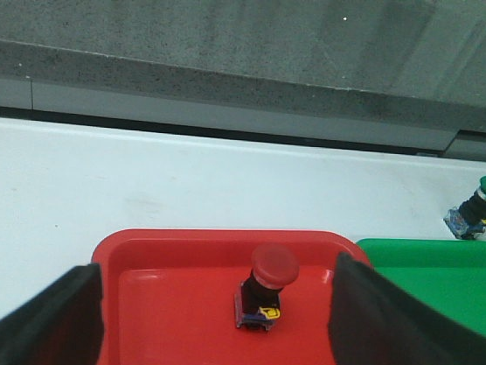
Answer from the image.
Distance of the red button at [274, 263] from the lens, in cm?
33.4 cm
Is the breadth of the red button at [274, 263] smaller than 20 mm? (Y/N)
N
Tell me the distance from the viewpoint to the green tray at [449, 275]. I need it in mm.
475 mm
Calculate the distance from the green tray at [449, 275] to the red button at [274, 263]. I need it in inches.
10.1 in
